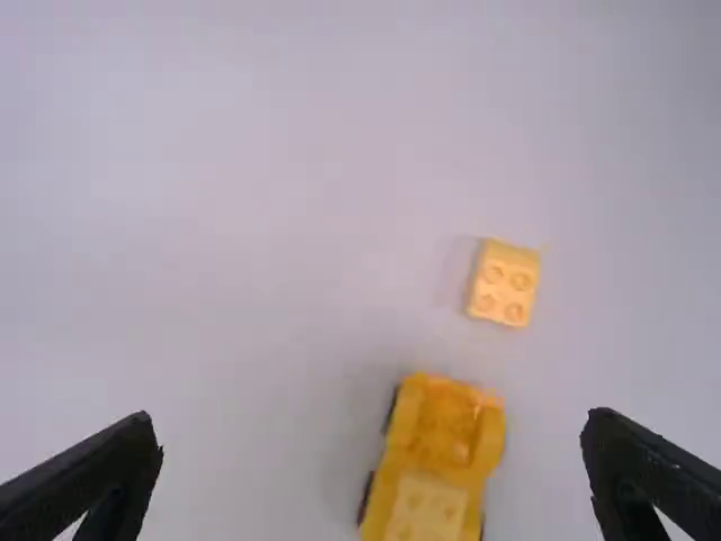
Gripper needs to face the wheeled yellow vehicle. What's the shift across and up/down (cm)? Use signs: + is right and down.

3.2, 9.0

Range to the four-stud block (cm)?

22.2

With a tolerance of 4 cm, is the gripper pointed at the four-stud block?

Nope.

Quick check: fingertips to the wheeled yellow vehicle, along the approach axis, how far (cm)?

8.0

